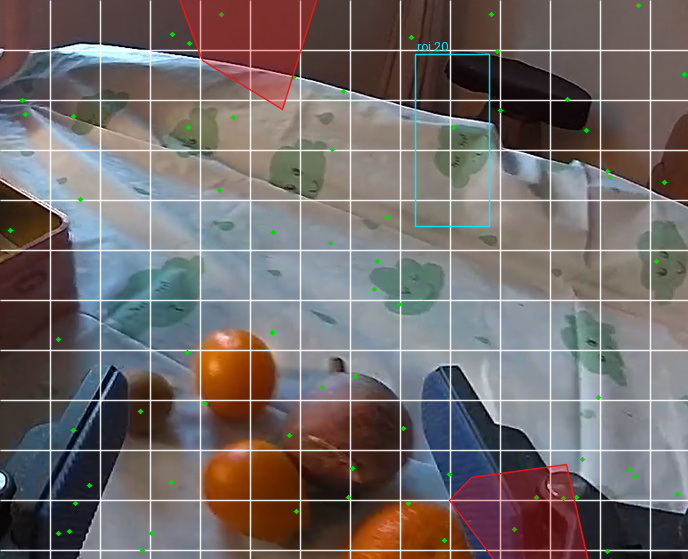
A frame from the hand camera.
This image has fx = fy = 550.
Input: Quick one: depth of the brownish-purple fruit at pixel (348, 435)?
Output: 0.181 m
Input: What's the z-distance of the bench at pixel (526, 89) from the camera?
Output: 1.827 m
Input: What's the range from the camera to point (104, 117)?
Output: 0.414 m
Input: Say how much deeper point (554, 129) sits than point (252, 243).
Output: 2.000 m
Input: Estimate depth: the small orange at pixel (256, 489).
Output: 0.172 m
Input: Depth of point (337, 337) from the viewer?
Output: 0.279 m
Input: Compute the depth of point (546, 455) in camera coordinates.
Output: 0.235 m
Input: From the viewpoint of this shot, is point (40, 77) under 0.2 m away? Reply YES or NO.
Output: NO
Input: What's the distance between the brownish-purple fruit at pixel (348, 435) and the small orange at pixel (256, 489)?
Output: 0.036 m
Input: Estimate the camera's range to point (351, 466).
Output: 0.179 m
